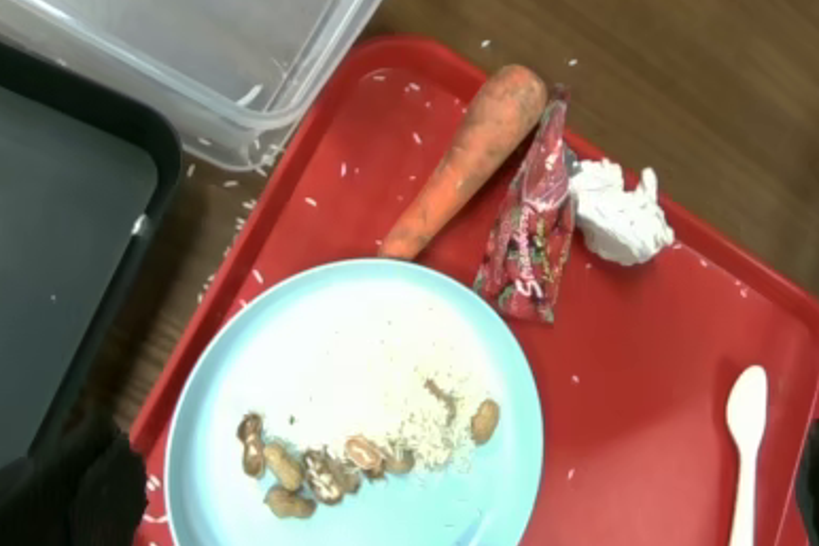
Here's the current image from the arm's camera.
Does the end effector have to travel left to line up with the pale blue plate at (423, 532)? yes
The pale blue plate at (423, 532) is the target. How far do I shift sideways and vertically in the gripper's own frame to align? 2.4 centimeters to the left, 22.7 centimeters down
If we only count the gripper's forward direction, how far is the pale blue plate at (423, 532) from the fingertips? 17.1 centimeters
